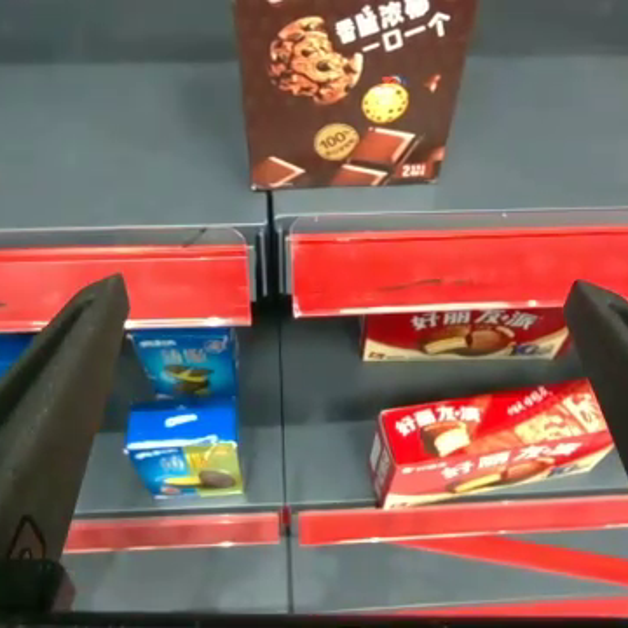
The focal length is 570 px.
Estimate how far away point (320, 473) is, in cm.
61.9
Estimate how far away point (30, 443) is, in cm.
8.2
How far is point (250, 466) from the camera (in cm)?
62.2
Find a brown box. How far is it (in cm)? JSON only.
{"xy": [354, 88], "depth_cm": 24.7}
